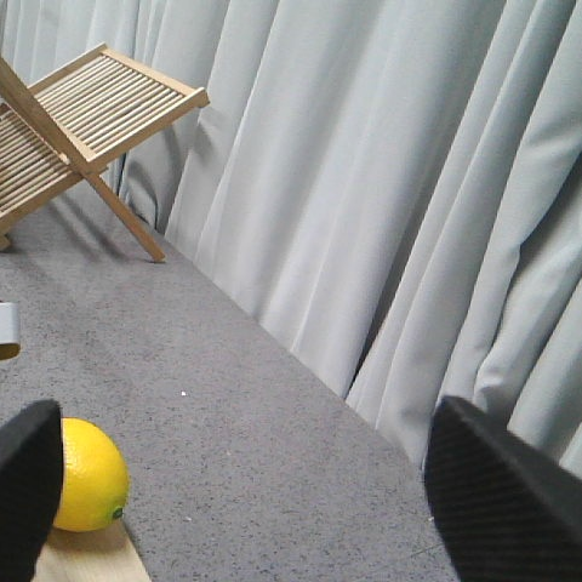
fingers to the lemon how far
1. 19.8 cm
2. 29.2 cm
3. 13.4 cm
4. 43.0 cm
2. 29.2 cm
